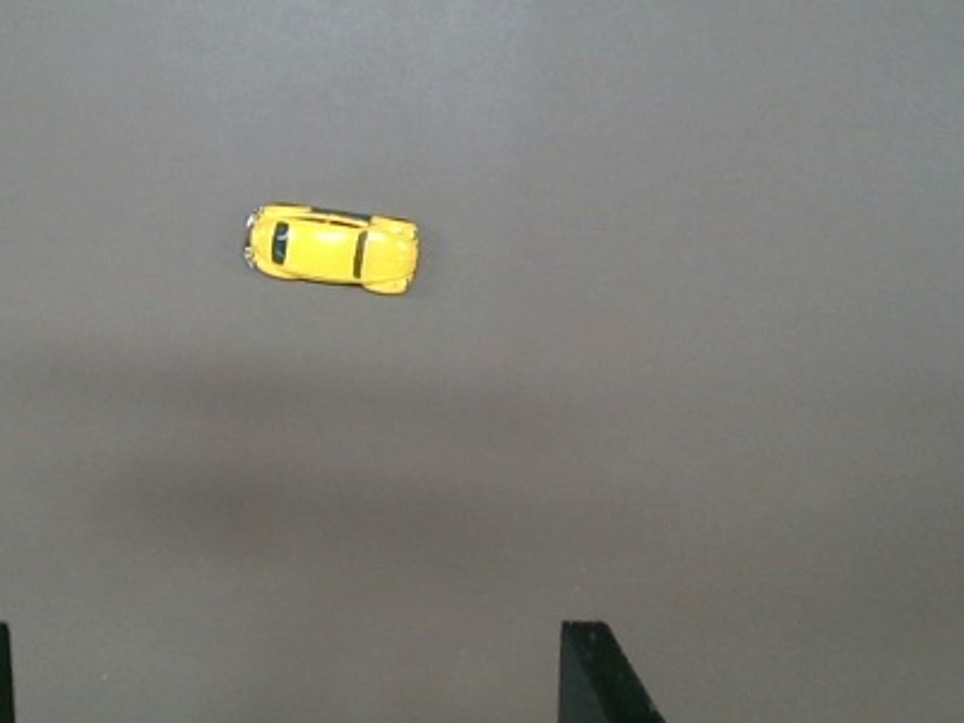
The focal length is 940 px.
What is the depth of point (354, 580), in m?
0.641
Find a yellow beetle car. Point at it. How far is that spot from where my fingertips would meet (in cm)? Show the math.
Where the fingertips would meet: at (288, 641), depth ~ 16.4 cm
Yellow beetle car: at (330, 251), depth ~ 57.4 cm
Forward = object depth - fingertip depth = 57.4 - 16.4 = 41.0 cm
Right of the fingertips ~ 0.1 cm
Down from the fingertips ~ -8.6 cm
Distance = sqrt(forward**2 + right**2 + down**2) = sqrt(41.0**2 + 0.1**2 + (-8.6)**2) = 41.9 cm
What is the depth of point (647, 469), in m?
0.631
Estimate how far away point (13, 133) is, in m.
0.590
